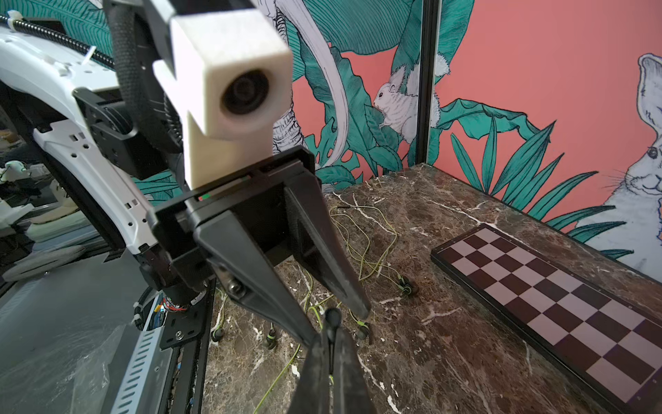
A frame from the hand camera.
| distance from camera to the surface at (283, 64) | 0.08 meters |
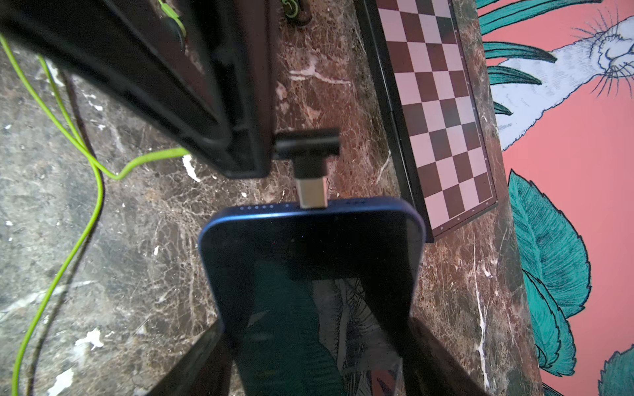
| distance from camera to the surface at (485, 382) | 0.31 meters |
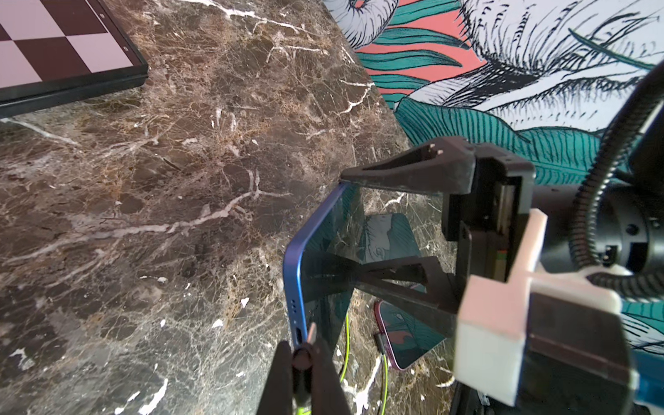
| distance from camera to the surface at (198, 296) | 0.22 meters |
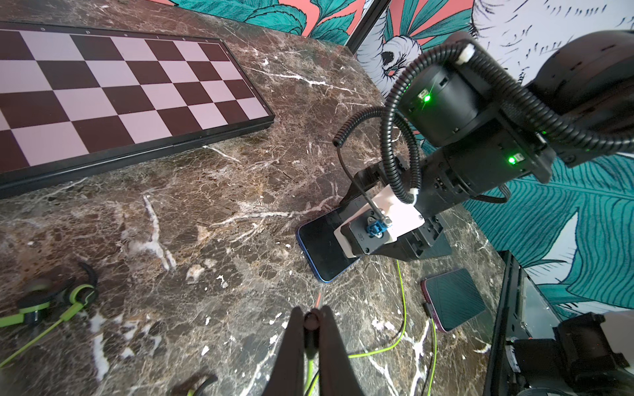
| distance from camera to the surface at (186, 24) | 0.35 meters |
